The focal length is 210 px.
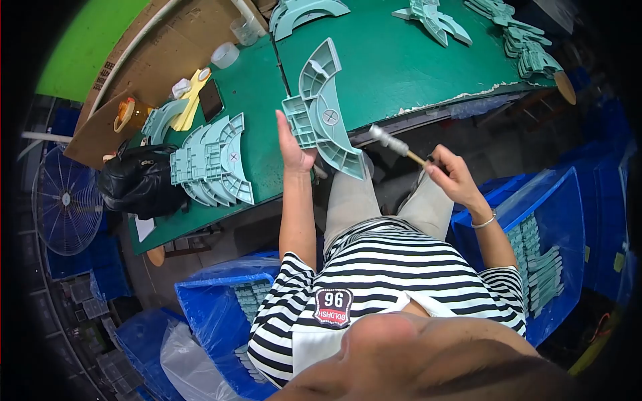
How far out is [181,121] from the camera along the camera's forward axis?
55.9 centimetres

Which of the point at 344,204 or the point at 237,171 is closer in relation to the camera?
the point at 237,171

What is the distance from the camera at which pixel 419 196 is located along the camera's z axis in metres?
0.642

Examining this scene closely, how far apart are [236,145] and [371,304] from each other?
19.01 inches

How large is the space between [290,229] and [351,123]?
275mm

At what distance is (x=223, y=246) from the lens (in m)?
1.414

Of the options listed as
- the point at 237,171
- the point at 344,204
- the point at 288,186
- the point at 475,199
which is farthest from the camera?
the point at 344,204

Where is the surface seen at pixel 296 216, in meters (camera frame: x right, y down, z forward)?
(-0.064, 0.025, 0.405)

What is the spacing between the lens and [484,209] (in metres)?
0.291

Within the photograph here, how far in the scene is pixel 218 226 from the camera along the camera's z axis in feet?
4.343

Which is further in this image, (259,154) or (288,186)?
(259,154)

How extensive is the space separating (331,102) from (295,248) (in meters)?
0.284

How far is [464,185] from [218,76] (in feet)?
2.552

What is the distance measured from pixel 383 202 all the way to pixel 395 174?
18.5 centimetres

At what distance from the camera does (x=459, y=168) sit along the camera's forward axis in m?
0.280

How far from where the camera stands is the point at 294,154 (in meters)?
0.359

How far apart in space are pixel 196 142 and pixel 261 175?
0.222m

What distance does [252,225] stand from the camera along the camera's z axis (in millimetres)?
1371

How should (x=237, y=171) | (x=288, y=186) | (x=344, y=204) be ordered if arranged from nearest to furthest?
(x=288, y=186)
(x=237, y=171)
(x=344, y=204)

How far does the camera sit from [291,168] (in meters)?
0.372

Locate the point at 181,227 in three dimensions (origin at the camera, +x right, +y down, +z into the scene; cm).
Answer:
(-49.9, 8.0, 56.3)

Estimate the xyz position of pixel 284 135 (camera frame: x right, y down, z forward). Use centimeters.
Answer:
(-7.7, -11.9, 34.1)
